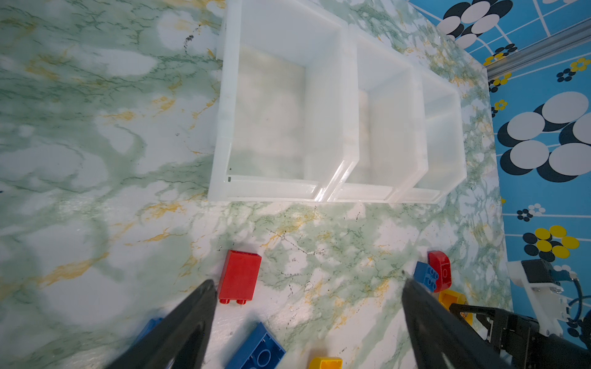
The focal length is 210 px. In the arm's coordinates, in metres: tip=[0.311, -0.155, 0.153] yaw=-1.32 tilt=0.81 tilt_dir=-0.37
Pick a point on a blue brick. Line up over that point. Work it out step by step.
Blue brick: at (261, 352)
Going straight down, the gripper lands at: (233, 245)
Offset right in the image ≈ 0.025 m
Offset up in the image ≈ -0.091 m
Image right, in the arm's axes = (cos(yaw), sin(yaw)) = (cos(-1.32), sin(-1.32)) = (0.248, -0.969)
Image up, in the arm's axes = (-sin(yaw), cos(yaw)) = (0.969, 0.248)
Move = offset right × image right + offset up × image up = 0.025 × (0.248, -0.969) + (-0.091) × (0.969, 0.248) = (-0.082, -0.047) m
Goal = tip + move = (0.311, -0.155) + (-0.082, -0.047) = (0.229, -0.202) m
Distance to move = √((-0.082)² + (-0.047)²) = 0.095 m
Lined up already (within 0.02 m)? 0.095 ≥ 0.02, so no
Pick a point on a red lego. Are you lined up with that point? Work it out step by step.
Red lego: at (243, 263)
Going straight down, the gripper lands at: (233, 245)
Offset right in the image ≈ 0.006 m
Offset up in the image ≈ -0.015 m
Image right, in the arm's axes = (cos(yaw), sin(yaw)) = (cos(-1.32), sin(-1.32)) = (0.248, -0.969)
Image up, in the arm's axes = (-sin(yaw), cos(yaw)) = (0.969, 0.248)
Move = offset right × image right + offset up × image up = 0.006 × (0.248, -0.969) + (-0.015) × (0.969, 0.248) = (-0.013, -0.010) m
Goal = tip + move = (0.311, -0.155) + (-0.013, -0.010) = (0.298, -0.165) m
Distance to move = √((-0.013)² + (-0.010)²) = 0.016 m
Lined up (within 0.02 m)? 0.016 < 0.02, so yes
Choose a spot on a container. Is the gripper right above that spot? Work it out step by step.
Container: at (286, 140)
Going straight down, the gripper lands at: (233, 245)
Offset right in the image ≈ 0.056 m
Offset up in the image ≈ 0.113 m
Image right, in the arm's axes = (cos(yaw), sin(yaw)) = (cos(-1.32), sin(-1.32)) = (0.248, -0.969)
Image up, in the arm's axes = (-sin(yaw), cos(yaw)) = (0.969, 0.248)
Move = offset right × image right + offset up × image up = 0.056 × (0.248, -0.969) + 0.113 × (0.969, 0.248) = (0.123, -0.026) m
Goal = tip + move = (0.311, -0.155) + (0.123, -0.026) = (0.434, -0.181) m
Distance to move = √(0.123² + (-0.026)²) = 0.126 m
Lined up (within 0.02 m)? 0.126 ≥ 0.02, so no
